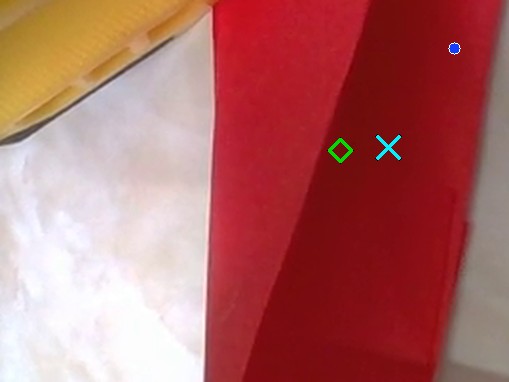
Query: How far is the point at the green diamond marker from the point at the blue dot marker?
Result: 0.8 inches
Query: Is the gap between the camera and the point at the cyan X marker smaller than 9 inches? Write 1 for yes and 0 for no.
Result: 1
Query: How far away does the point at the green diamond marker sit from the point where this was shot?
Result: 4.2 inches
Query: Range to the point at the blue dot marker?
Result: 3.7 inches
